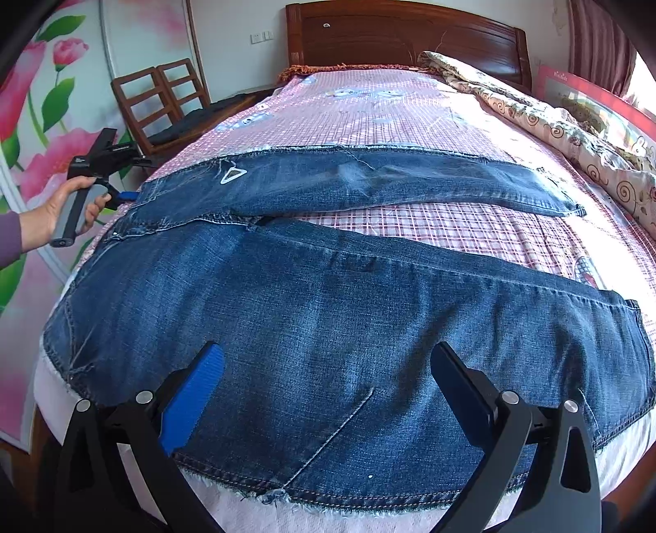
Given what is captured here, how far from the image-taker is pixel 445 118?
1.692ft

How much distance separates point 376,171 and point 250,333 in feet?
0.79

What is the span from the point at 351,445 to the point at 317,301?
0.340 feet

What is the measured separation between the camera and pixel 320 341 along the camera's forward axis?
0.542 feet

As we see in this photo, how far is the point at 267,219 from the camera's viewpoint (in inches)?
9.81

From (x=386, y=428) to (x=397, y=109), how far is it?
70.2 cm

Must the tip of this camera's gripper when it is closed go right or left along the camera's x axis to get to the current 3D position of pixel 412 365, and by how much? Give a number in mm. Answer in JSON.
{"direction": "right", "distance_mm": 52}

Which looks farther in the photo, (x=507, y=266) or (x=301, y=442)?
(x=507, y=266)

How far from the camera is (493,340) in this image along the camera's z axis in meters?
0.15

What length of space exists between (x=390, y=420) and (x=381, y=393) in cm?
1.8

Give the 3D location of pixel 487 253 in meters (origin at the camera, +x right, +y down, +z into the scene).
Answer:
(0.152, -0.020, 0.207)

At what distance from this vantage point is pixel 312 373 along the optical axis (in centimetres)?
15.1

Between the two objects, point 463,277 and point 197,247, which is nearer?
point 463,277

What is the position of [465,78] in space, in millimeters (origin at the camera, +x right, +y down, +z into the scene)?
(628, -894, 762)

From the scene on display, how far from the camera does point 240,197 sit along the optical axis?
26.4 centimetres

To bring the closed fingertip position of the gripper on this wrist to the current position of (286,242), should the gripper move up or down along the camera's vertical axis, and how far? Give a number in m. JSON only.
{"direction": "up", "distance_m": 0.066}

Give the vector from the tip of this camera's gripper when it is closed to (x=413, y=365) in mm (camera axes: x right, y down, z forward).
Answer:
(53, 21, 17)

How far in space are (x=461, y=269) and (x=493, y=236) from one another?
0.08 m

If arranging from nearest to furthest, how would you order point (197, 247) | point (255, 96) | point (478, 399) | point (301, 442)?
point (478, 399) < point (301, 442) < point (197, 247) < point (255, 96)

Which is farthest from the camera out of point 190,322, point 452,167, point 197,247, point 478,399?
point 452,167

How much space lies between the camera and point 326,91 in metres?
0.77

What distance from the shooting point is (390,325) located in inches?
6.57

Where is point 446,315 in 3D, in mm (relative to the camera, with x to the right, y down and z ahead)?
(85, 29, 166)

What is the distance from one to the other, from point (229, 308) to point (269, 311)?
34 millimetres

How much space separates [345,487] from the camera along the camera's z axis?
0.10 m

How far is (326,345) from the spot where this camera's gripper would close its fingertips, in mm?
35

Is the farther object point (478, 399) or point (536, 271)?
point (536, 271)
